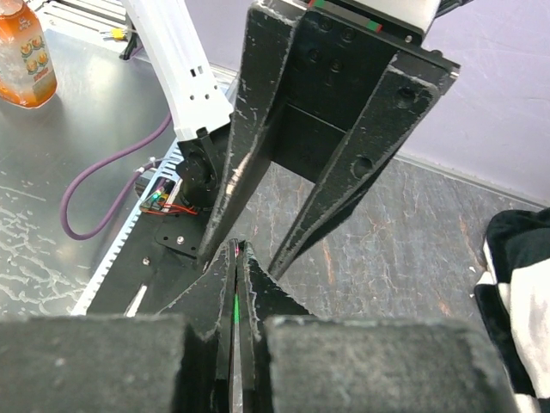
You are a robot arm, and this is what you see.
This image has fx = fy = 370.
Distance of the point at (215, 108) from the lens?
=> 0.420 metres
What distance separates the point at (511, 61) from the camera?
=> 0.609 metres
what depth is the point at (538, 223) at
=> 0.607 metres
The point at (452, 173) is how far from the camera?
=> 0.718 metres
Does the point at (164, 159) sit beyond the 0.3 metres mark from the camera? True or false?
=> true
